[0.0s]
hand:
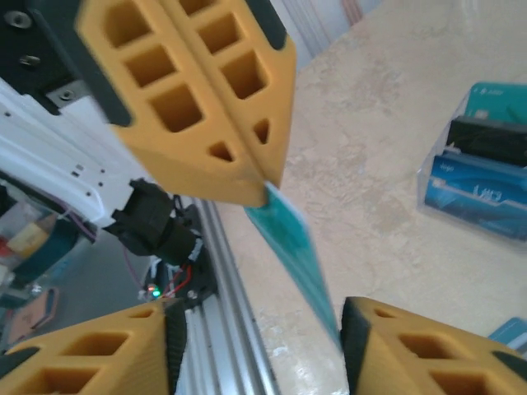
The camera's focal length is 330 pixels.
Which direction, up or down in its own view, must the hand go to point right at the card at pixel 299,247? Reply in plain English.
Shift up, then it points at the card at pixel 299,247.
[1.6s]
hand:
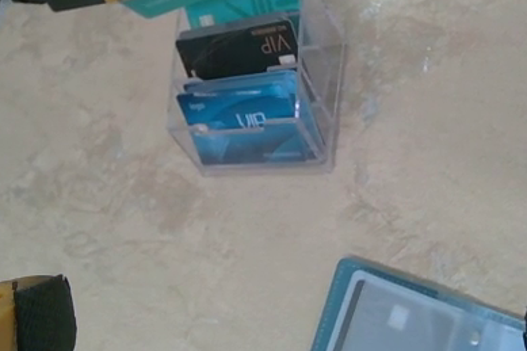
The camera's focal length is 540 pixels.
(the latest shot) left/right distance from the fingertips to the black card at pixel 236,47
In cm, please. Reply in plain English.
Something like 4.0 cm to the left.
